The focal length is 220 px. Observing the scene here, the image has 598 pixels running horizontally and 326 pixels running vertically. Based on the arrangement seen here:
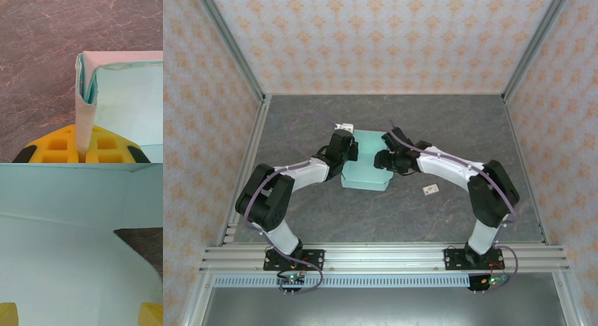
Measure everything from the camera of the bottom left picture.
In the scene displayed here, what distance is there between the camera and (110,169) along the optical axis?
0.498 ft

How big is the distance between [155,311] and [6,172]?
0.148m

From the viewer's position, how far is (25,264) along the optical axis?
160 millimetres

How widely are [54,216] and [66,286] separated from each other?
2.01 inches

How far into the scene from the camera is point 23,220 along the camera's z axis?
163mm

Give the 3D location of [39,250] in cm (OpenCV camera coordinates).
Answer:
(-3.1, 0.4, 15.9)

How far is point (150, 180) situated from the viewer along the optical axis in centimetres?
13.8

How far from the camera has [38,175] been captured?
0.535 feet

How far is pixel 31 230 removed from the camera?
16.1 cm

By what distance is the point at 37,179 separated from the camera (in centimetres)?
16.3

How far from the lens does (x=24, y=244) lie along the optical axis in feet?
0.529

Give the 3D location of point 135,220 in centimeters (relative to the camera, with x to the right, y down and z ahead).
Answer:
(3.5, -1.6, 14.1)

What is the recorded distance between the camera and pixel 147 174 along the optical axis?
14.0cm

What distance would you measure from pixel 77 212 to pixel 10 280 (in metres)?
0.071

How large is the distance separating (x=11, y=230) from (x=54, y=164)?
2.33 inches

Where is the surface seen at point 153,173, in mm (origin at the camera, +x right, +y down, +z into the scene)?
(46, -45, 137)

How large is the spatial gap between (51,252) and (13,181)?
2.56 inches

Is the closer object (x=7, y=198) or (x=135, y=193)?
(x=135, y=193)
